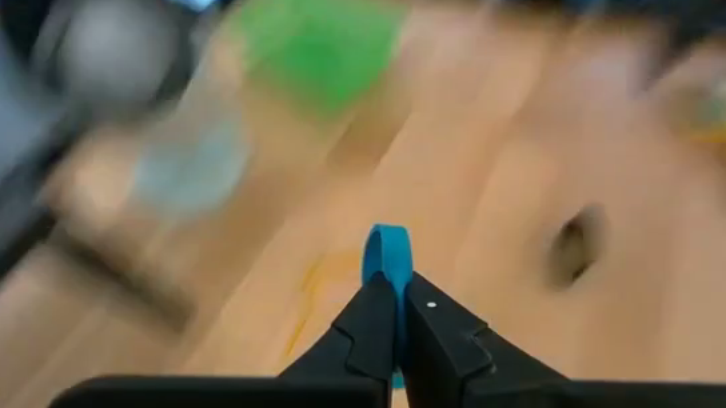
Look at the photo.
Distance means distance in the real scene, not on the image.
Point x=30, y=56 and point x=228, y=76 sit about 24.1 cm from each other.
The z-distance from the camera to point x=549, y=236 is 33.2 cm.
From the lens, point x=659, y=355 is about 27.6 cm away.
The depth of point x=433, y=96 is 43.4 cm.
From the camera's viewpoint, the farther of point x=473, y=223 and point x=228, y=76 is point x=228, y=76.
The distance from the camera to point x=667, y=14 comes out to 46.8 cm.
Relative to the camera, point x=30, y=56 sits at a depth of 24.2 cm.
